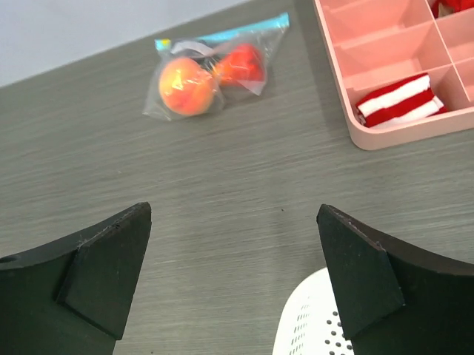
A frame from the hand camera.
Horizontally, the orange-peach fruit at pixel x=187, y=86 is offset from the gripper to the left.
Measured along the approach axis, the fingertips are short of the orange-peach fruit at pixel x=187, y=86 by 26.4 cm.
